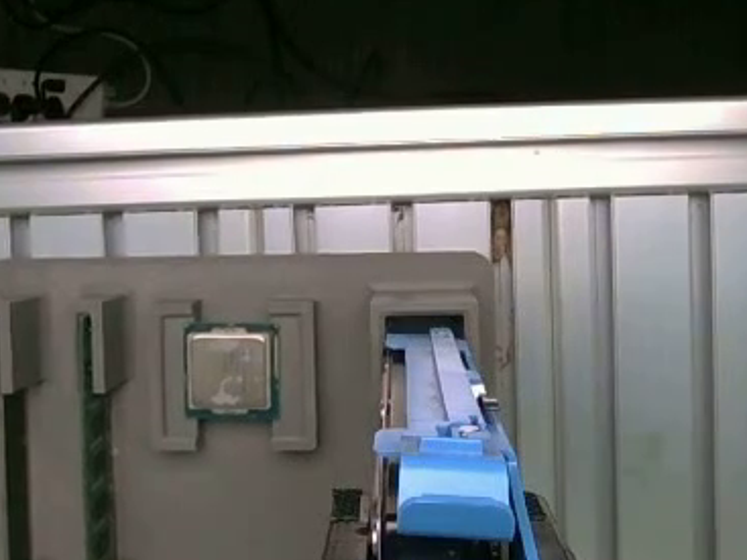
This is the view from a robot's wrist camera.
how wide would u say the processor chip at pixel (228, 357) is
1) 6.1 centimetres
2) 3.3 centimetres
2
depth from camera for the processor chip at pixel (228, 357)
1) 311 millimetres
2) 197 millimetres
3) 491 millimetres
1
